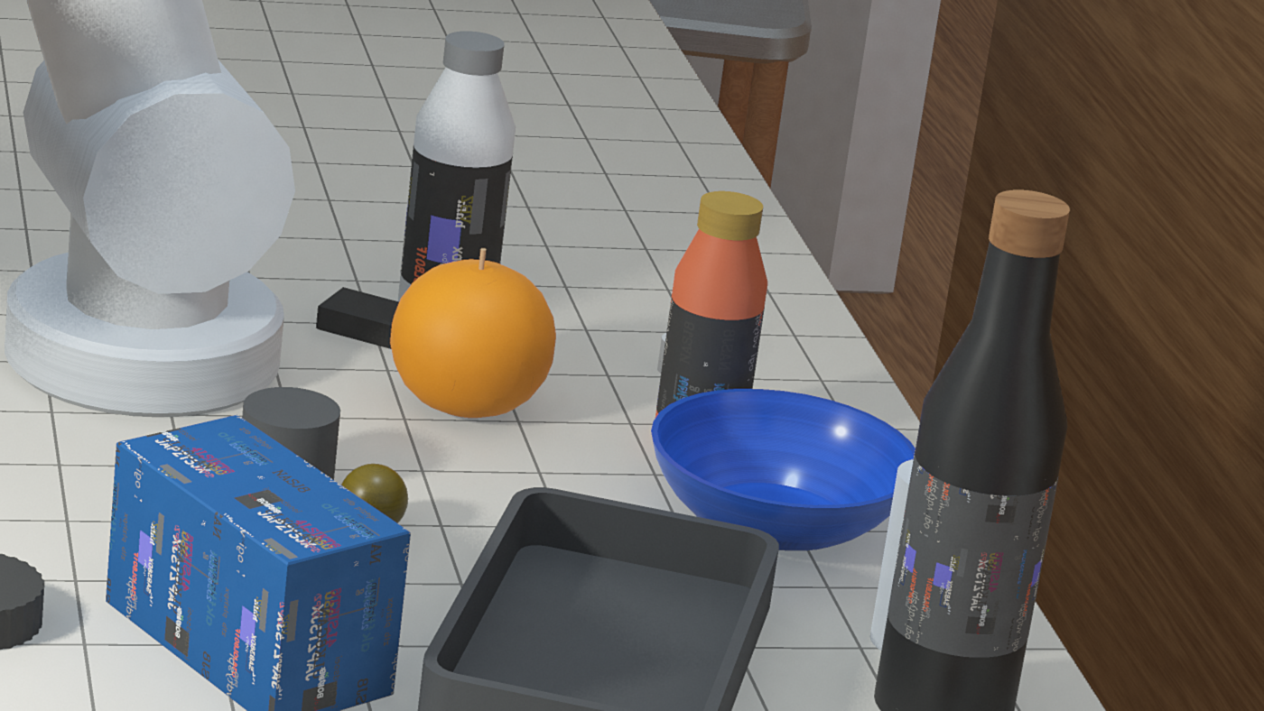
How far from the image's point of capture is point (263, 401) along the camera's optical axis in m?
1.62

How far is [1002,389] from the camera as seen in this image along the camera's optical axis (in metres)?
1.43

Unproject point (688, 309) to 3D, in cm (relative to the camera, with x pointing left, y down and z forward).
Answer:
(-2.7, -2.2, 168.2)

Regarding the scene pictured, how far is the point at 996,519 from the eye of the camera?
4.738 ft

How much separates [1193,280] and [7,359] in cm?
77.6

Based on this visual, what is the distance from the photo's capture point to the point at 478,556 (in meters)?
1.59

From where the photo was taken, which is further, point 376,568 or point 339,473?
point 339,473

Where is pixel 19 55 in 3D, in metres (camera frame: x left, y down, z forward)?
(0.365, -0.179, 2.112)

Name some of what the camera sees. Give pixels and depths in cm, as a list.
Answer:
- bottle (982, 484): 143.8 cm
- box (256, 567): 141.2 cm

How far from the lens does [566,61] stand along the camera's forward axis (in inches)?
87.47

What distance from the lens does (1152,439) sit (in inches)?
86.61

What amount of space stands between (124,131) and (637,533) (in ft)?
0.98

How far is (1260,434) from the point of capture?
2040 mm

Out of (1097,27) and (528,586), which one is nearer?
(528,586)

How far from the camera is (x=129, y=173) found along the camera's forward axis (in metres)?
1.63

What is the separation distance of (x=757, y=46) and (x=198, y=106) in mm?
1257

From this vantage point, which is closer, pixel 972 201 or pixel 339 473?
pixel 339 473

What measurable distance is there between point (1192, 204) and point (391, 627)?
85.1 centimetres
